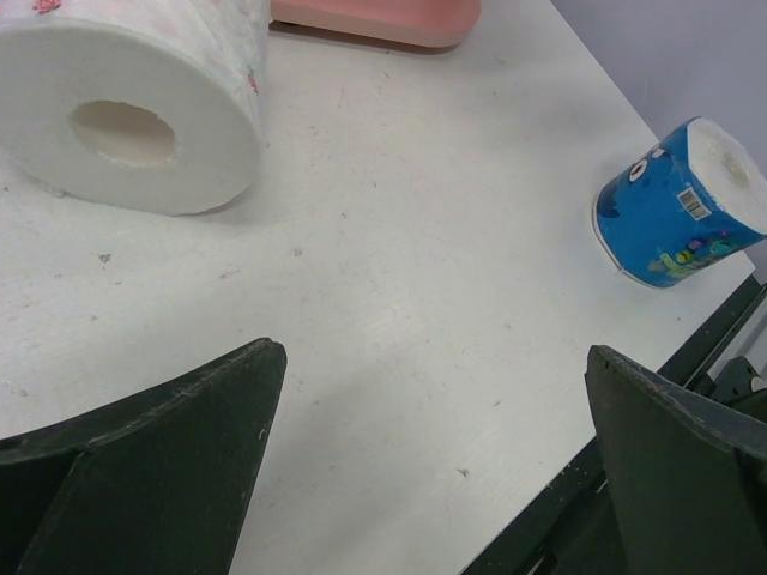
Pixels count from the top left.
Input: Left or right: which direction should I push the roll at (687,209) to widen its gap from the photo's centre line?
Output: right
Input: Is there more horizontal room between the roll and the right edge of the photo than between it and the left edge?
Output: no
